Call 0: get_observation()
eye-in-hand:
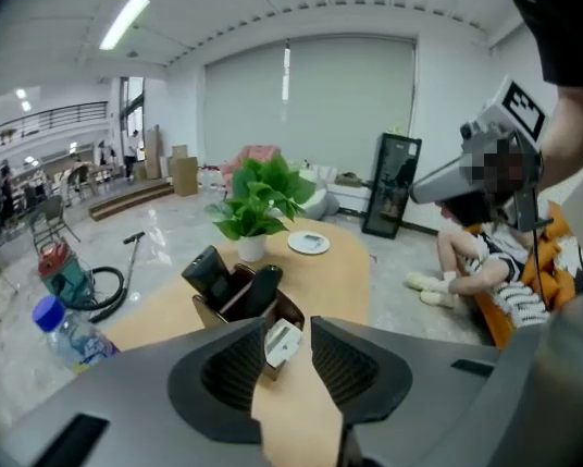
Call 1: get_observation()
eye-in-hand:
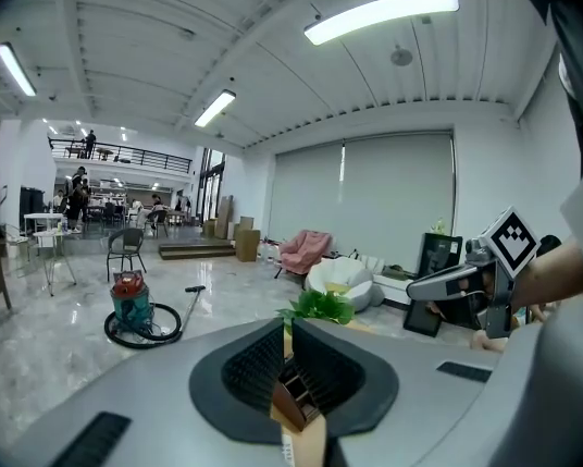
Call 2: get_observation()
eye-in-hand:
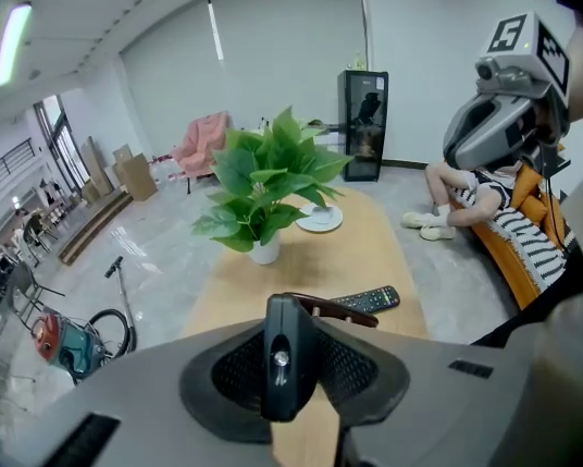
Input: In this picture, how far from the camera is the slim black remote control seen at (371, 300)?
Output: 29 centimetres.
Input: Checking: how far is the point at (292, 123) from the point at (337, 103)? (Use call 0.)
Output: 70 centimetres.
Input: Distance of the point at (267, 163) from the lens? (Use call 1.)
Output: 368 centimetres.
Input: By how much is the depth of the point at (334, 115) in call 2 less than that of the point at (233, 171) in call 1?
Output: 279 centimetres.
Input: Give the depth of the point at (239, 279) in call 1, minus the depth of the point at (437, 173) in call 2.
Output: 155 centimetres.
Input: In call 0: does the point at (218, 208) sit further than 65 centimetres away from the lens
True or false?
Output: False.
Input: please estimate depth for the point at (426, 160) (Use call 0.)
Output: 165 centimetres.
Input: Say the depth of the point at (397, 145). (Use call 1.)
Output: 213 centimetres.
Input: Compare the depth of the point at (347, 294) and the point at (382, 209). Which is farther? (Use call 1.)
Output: The point at (382, 209).
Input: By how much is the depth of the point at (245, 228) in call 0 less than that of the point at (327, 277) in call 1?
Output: 180 centimetres.
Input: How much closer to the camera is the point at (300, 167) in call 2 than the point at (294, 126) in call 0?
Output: 193 centimetres.
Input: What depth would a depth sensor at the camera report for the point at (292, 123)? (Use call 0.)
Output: 218 centimetres.
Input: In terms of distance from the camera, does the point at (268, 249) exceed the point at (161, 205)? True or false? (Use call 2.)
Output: False.
